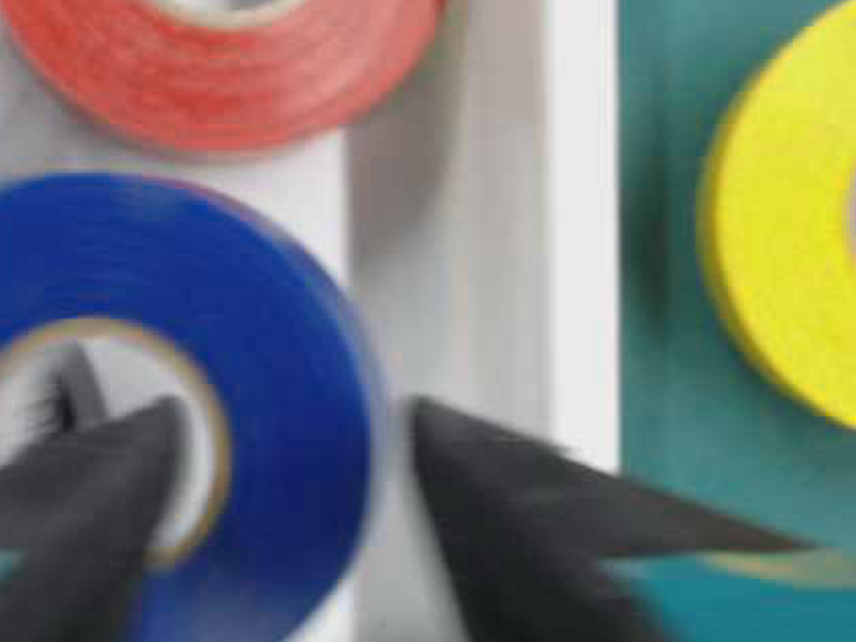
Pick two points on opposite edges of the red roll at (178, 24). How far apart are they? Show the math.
Actual size ≈ 6.5 cm
Edge pixels: (9, 24), (438, 24)
Apparent size = 438 − 9 = 429 px
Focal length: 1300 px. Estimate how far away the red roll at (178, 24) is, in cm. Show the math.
Distance from the camera = focal length × actual size / apparent size = 1300 × 6.5 / 429 = 19.7 cm
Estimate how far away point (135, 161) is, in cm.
22.7
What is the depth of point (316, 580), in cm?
14.6
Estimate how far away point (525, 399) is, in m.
0.190
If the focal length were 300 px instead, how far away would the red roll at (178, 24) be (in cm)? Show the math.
Distance from the camera = focal length × actual size / apparent size = 300 × 6.5 / 429 = 4.5 cm
